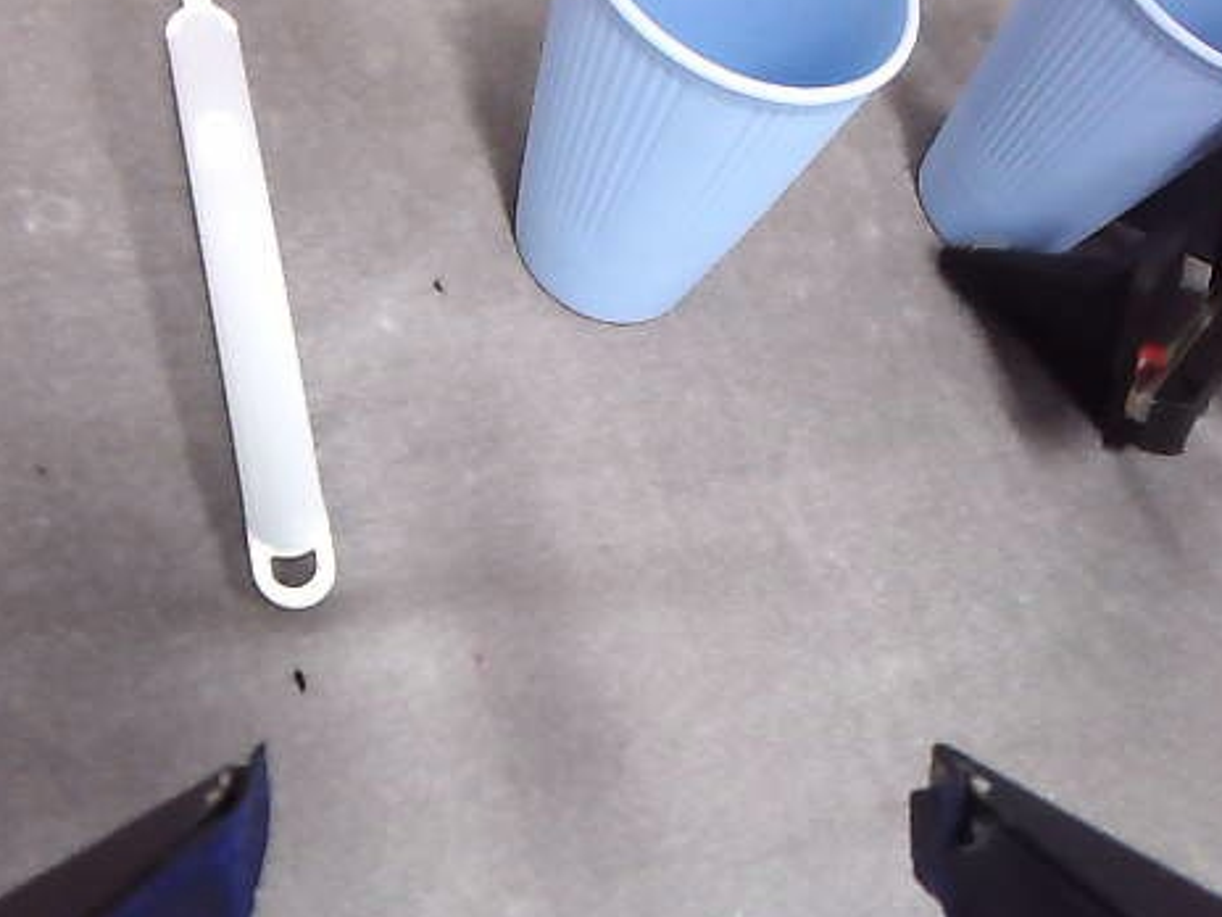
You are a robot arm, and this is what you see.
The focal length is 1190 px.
Operator: If the cup were slid straight toward the handle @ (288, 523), would it move left or right across the image? Return JSON.
Robot: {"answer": "left"}
Operator: Pushing the handle away from the cup: left or right, camera view? Return JSON.
Robot: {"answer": "left"}
Operator: In image coordinates where y increases downward, which object has the bigger y value: the cup or the handle? Return JSON.
Robot: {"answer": "the handle"}
Operator: With scissors working down from the picture's top, which of the handle or the cup do they reach first? Return JSON.
Robot: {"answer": "the cup"}
